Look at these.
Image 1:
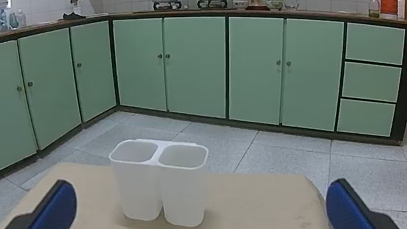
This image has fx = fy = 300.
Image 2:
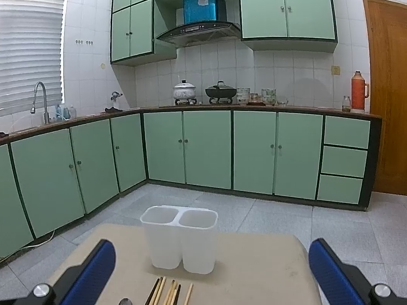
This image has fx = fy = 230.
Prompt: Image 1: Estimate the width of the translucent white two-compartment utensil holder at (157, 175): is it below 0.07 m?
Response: Nope

